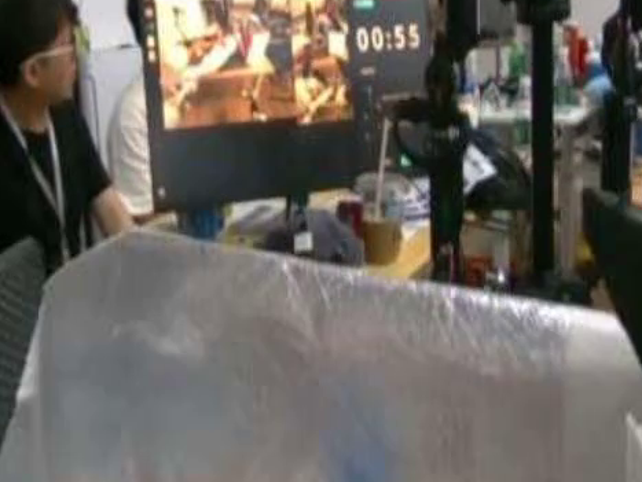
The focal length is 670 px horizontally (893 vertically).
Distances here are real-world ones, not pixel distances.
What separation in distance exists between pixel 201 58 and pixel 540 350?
1.21m

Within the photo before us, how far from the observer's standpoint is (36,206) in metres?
1.60

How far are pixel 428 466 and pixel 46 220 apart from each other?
4.982 feet

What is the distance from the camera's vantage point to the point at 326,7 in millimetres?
1430

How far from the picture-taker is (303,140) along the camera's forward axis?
1.49 metres

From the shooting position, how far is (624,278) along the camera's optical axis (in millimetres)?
117

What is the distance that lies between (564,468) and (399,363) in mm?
70

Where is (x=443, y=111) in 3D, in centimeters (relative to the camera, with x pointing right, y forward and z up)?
(14.7, 82.5, 11.8)

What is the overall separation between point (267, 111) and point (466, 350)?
3.956 feet

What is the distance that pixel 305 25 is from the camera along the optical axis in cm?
143.1

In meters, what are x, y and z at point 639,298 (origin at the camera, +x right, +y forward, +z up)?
(0.050, 0.113, -0.007)

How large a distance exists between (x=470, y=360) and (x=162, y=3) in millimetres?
1187

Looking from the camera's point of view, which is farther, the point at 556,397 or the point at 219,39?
the point at 219,39

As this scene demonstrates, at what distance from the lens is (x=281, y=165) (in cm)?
148.5

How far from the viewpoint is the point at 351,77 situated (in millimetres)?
1470

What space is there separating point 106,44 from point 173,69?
72.34 inches

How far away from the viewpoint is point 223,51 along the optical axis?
1.40 metres

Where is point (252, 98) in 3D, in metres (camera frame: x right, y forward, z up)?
(-0.149, 1.436, 0.232)

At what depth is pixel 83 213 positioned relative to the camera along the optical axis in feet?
6.00
